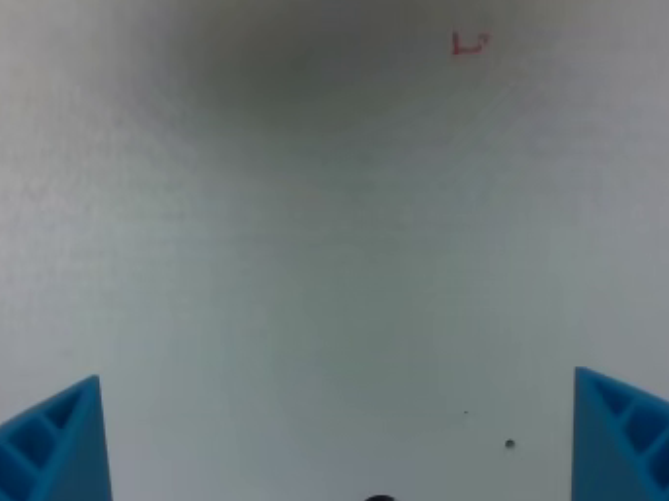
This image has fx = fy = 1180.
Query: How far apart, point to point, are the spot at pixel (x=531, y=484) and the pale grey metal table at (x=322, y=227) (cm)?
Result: 10.6
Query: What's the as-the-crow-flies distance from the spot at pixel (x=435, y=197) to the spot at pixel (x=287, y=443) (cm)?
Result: 8.8
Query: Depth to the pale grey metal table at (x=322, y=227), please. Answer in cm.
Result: 33.1
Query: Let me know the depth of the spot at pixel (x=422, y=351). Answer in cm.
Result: 34.5
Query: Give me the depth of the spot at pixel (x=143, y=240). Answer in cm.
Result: 33.0
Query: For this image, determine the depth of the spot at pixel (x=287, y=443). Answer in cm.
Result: 35.4
